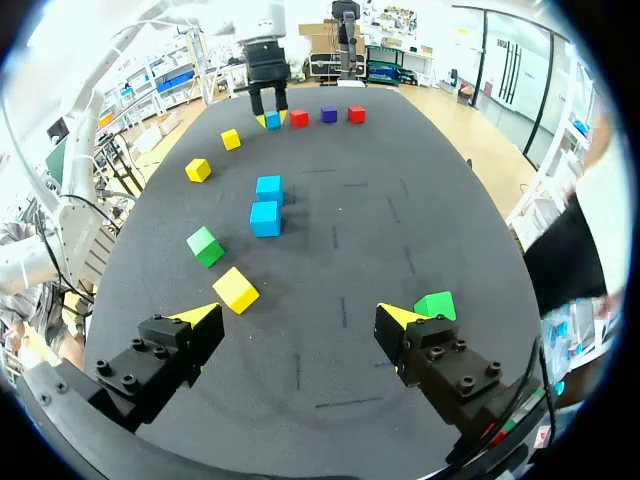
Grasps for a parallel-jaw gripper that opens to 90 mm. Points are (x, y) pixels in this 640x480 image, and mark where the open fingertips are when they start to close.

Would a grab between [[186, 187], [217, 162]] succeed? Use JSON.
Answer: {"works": true}

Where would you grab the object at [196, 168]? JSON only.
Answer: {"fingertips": [[189, 184], [212, 163]]}

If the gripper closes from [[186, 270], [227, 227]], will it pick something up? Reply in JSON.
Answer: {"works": true}

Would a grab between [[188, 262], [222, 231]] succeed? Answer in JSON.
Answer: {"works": true}

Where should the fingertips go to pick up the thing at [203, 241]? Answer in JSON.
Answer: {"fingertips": [[193, 263], [225, 237]]}

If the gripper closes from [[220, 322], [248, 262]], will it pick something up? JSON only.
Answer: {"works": true}

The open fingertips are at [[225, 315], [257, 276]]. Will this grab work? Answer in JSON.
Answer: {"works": true}

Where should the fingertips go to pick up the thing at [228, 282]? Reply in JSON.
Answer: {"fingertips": [[220, 308], [262, 282]]}

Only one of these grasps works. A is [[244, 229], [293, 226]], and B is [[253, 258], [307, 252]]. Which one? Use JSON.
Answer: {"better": "A", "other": "misses"}

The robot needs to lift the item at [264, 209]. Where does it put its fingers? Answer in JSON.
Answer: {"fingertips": [[248, 225], [289, 222]]}

